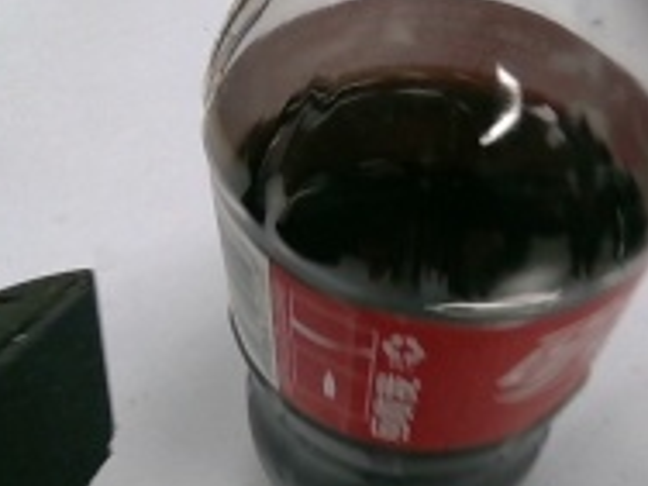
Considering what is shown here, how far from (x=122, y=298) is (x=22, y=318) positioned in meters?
0.117

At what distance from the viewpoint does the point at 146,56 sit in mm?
259

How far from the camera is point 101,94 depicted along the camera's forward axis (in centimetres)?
24.8

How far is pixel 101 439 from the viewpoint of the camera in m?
0.095

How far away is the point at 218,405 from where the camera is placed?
18.0cm

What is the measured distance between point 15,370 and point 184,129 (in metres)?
0.167

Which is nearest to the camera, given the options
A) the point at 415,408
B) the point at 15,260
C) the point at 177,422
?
the point at 415,408

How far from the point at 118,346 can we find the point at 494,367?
0.122m

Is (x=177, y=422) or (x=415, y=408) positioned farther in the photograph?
(x=177, y=422)

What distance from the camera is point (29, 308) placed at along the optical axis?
86 mm

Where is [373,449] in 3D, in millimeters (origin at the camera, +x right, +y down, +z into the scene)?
(8, 31, 111)

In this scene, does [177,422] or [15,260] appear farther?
[15,260]

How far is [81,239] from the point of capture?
211mm

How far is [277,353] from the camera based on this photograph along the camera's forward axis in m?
0.103

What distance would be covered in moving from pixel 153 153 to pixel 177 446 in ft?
0.311

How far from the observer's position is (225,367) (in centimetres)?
18.7

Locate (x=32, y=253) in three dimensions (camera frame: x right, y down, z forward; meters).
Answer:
(-0.076, 0.003, 0.209)
